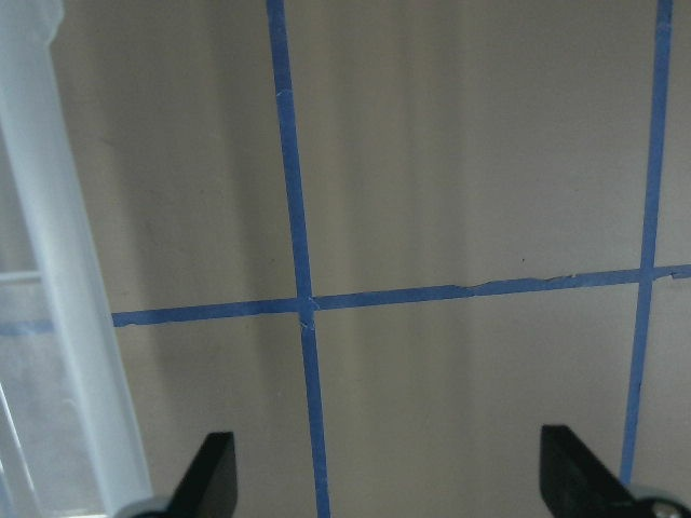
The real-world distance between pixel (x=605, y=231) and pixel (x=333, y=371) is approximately 210 mm.
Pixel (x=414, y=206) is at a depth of 326 mm.
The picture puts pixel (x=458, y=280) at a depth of 342 mm.
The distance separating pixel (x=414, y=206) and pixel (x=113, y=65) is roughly 198 mm.
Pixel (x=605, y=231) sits 340 mm from the camera.
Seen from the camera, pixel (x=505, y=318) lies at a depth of 352 mm.
